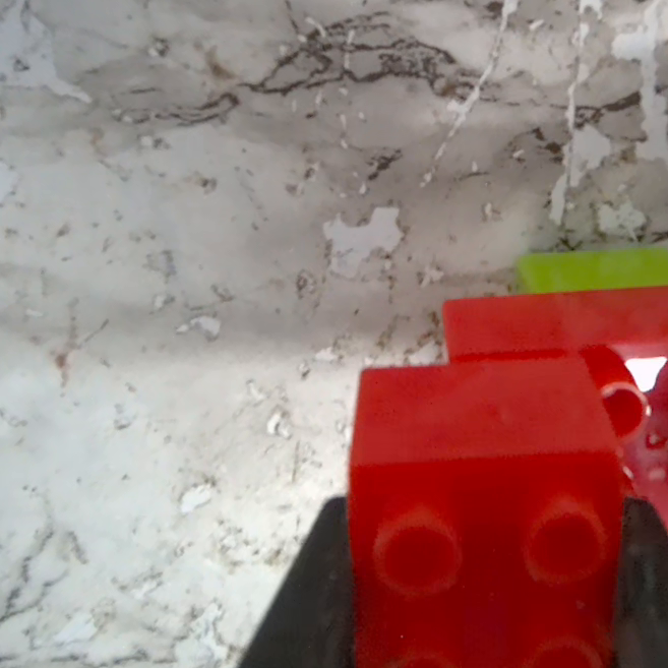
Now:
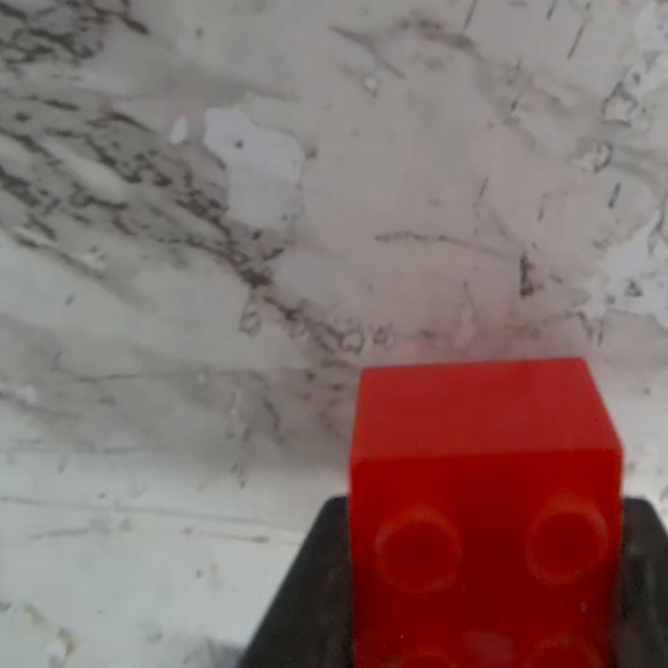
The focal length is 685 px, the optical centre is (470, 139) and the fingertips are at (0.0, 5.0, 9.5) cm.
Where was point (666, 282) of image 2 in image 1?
[48, 53]
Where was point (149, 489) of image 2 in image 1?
out of view
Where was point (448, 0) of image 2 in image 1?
out of view
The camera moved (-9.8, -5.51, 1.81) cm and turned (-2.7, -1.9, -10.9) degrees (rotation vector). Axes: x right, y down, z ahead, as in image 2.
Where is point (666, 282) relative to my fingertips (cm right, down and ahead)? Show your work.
Match in image 1: (48, 53)
Lens distortion: small
Without the rotation = (48, 53) rotated by (2.7, 1.9, 10.9) degrees = (101, -53)
Parallax in x = 101 − 666 = -565 px
Pixels from centre = 101 − 470 = -369 px
Depth = (focal length × move right − pixels from centre × move ahead) / parallax = (685 × (-9.8) − (-369) × 1.81) / (-565) = (-6713 − (-667.89)) / (-565) = -6045.11 / (-565) = 10.7 cm
Right of the camera = (x − centre x) × depth / focal length = (666 − 470) × 10.7 / 685 = 3.1 cm
Down from the camera = (y − centre y) × depth / focal length = (282 − 139) × 10.7 / 685 = 2.2 cm
From the fingertips = (right, down, depth) − fingertips = (3.1, 2.2, 10.7) − (0.0, 5.0, 9.5) = (3.1, -2.8, 1.2) cm
Between the fingers? no
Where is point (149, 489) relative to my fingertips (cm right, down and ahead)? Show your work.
Match in image 1: out of view, so can't triangulate
Estimated depth ≈ 10.7 cm
Right of the camera ≈ -5.0 cm
Down from the camera ≈ 5.1 cm
From the fingertips = (right, down, depth) − fingertips = (-5.0, 5.1, 10.7) − (0.0, 5.0, 9.5) = (-5.0, 0.1, 1.2) cm
Between the fingers? no
